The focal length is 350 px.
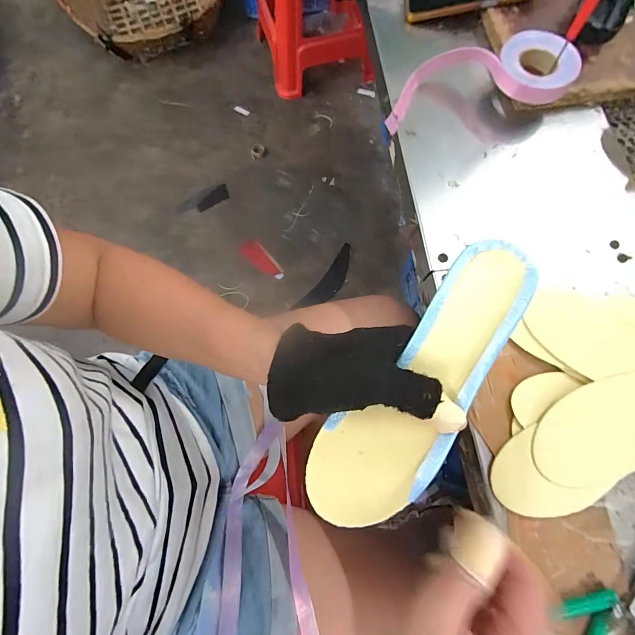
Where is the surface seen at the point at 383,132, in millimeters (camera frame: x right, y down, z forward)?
(232, -655, 1244)

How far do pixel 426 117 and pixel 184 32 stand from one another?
147.7cm

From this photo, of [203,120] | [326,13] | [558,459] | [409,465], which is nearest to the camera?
[409,465]

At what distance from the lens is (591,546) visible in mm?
267

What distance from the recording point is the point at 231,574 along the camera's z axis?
0.36m

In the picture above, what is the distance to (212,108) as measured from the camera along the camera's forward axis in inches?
52.60

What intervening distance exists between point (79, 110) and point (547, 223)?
1.62 metres

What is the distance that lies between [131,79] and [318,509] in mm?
1709

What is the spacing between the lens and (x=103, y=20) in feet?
4.75

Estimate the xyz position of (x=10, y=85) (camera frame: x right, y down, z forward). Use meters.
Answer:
(-1.191, -0.899, 1.365)

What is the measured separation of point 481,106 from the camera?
431mm

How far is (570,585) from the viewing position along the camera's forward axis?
0.26 meters

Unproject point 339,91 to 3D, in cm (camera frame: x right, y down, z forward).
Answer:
(8.4, -87.2, 135.8)

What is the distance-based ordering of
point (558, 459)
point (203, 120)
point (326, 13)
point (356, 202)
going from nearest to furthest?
point (558, 459) < point (356, 202) < point (203, 120) < point (326, 13)

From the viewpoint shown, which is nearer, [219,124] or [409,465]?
[409,465]

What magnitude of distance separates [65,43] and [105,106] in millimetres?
389

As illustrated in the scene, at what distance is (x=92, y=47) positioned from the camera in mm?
1391

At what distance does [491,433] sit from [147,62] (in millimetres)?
1766

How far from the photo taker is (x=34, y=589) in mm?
151

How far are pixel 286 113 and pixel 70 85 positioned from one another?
828mm

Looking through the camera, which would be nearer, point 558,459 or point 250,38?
point 558,459

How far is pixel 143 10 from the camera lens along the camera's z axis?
149.4cm

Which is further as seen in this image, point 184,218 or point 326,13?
point 326,13
